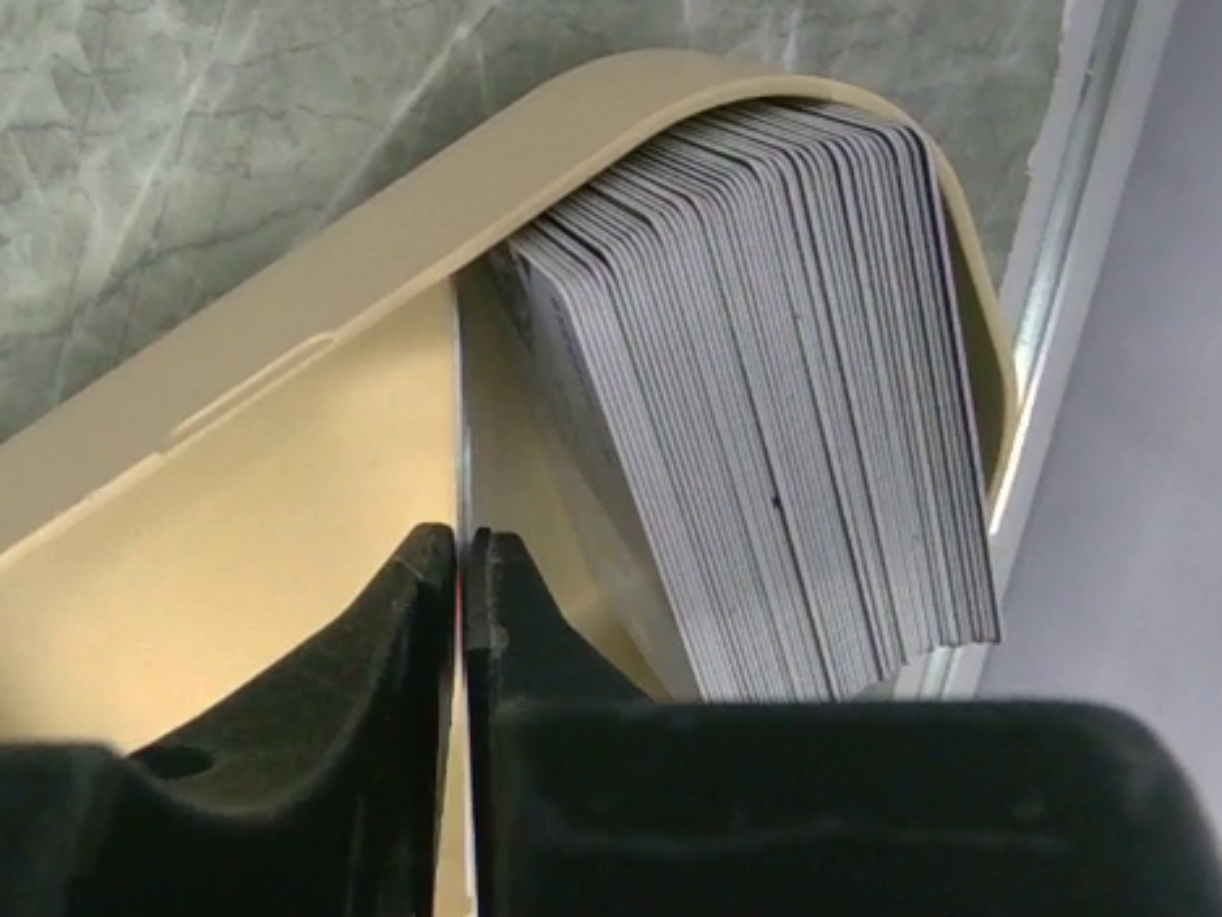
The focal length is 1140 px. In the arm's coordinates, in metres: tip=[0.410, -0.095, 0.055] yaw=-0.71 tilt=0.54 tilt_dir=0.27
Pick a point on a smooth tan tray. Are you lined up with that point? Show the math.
Smooth tan tray: pixel (69, 599)
Spot straight below the gripper: (385, 407)
Gap right in the image ≈ -0.055 m
Gap up in the image ≈ -0.027 m
Image right, in the arm's axes = (cos(yaw), sin(yaw)) = (cos(-0.71), sin(-0.71)) = (0.758, -0.652)
Image up, in the arm's axes = (-sin(yaw), cos(yaw)) = (0.652, 0.758)
Move = gap right × image right + gap up × image up = -0.055 × (0.758, -0.652) + (-0.027) × (0.652, 0.758) = (-0.059, 0.015) m
Goal = tip + move = (0.410, -0.095) + (-0.059, 0.015) = (0.351, -0.080) m
Distance to move = √((-0.059)² + 0.015²) = 0.061 m
Lined up (within 0.02 m)? 0.061 ≥ 0.02, so no
